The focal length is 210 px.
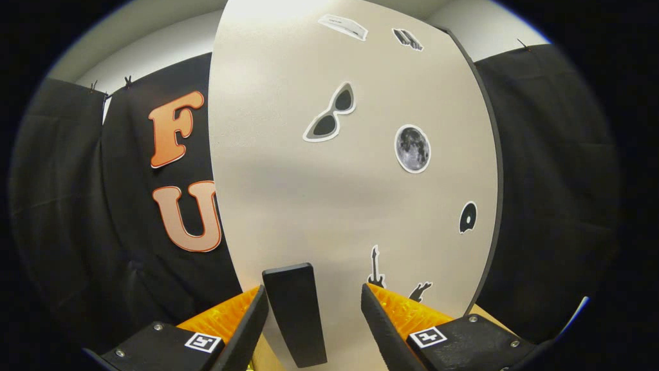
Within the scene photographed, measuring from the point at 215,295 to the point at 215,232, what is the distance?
11.98 inches

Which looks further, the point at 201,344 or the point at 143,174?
the point at 143,174

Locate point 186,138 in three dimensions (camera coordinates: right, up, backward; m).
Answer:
(-0.457, 0.189, -0.559)

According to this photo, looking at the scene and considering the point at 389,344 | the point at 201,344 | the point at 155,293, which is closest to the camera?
the point at 201,344

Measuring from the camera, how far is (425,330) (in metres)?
0.065

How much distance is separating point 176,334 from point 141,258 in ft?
2.836

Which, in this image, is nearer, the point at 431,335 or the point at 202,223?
the point at 431,335

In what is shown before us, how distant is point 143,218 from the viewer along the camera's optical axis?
54.9 centimetres

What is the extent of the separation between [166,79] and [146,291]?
101.0 cm

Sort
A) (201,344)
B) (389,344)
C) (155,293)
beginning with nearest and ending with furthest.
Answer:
(201,344)
(389,344)
(155,293)

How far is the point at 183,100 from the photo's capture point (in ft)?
1.830

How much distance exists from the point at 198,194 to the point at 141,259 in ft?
1.484

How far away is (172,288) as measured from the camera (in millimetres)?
578

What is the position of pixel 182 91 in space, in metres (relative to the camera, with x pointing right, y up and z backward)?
(-0.522, 0.413, -0.559)

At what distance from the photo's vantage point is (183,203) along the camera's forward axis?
1.841 feet

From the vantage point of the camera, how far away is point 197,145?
1.845 feet

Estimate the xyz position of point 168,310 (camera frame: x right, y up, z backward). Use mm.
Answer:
(-682, -601, -537)

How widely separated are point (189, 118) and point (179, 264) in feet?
1.962

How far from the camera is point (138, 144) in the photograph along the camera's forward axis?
53.8 cm

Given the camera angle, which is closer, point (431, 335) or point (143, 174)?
point (431, 335)

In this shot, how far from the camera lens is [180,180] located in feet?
1.830

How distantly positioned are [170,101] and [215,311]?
0.826 metres

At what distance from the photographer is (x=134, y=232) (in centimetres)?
53.9
